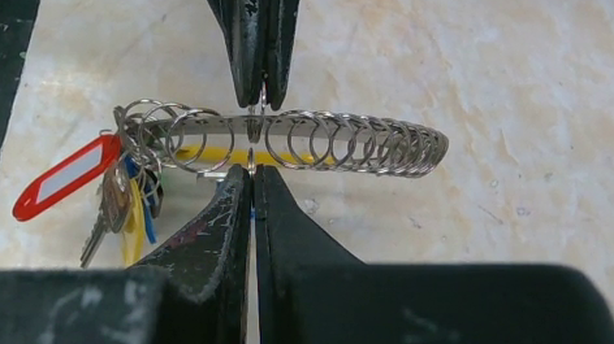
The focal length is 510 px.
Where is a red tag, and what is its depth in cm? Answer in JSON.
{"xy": [93, 160], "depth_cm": 18.5}
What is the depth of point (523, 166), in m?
0.34
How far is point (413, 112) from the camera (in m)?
0.33
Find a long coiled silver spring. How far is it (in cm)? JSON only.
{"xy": [161, 134], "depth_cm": 16.8}
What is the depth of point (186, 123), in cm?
16.4
